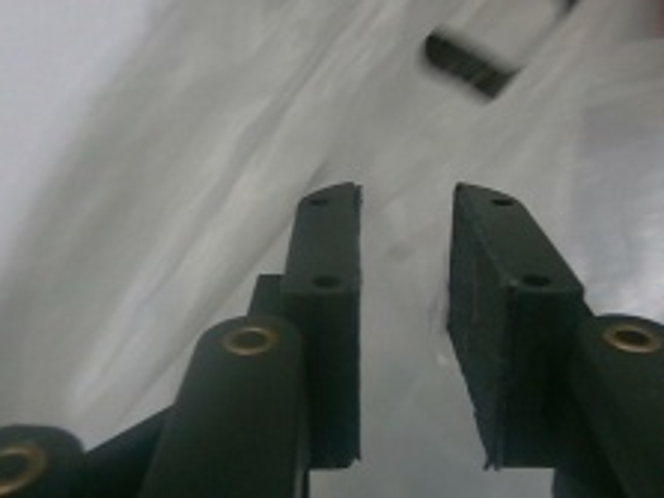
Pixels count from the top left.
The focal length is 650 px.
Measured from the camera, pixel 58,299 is 172mm away.
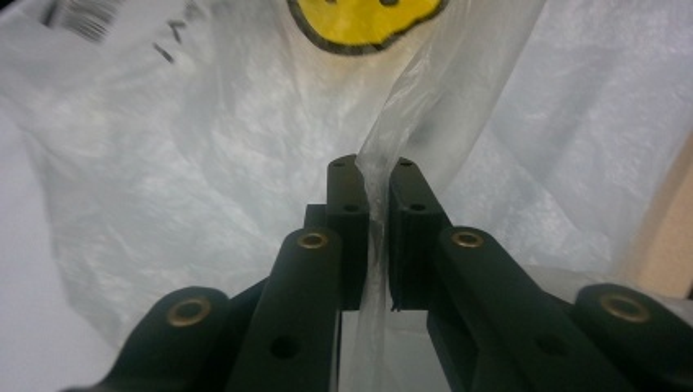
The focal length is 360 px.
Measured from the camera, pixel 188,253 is 165mm away.
